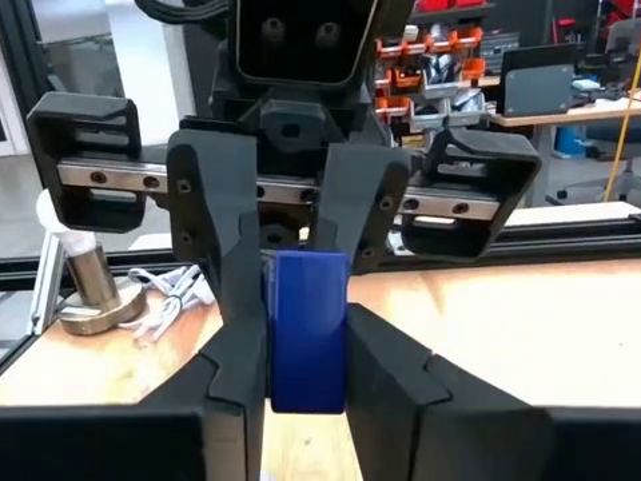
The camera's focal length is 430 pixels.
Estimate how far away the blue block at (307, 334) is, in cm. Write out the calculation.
Actual size ≈ 3.3 cm
Opposite edges: (307, 251), (307, 412)
Size in pixels = 412 - 251 = 161 px
Distance = focal length × actual size / size in pixels = 430 × 3.3 / 161 = 8.8 cm
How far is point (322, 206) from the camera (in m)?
0.141
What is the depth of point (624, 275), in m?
0.436
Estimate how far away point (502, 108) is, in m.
1.881
